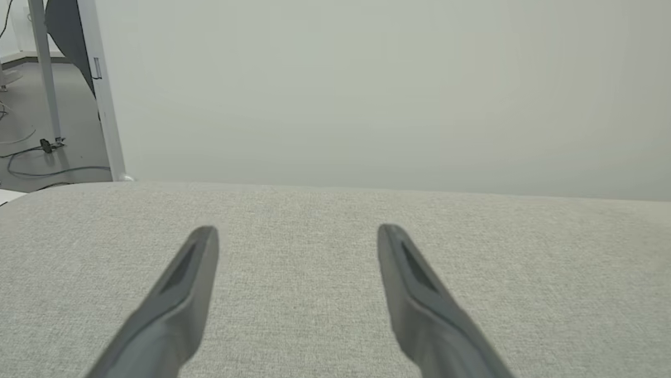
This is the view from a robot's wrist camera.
Query: Distance of the surface at (148, 255) from the lens? Tell me briefly.
Result: I'd estimate 32.8 centimeters.
Query: How far from the surface at (177, 307) is the surface at (70, 289)? Tell me briefly.
Result: Approximately 28.1 centimeters.
Query: So how far is the surface at (175, 313) from the surface at (567, 1)? Tell me briefly.
Result: About 71.1 centimeters.
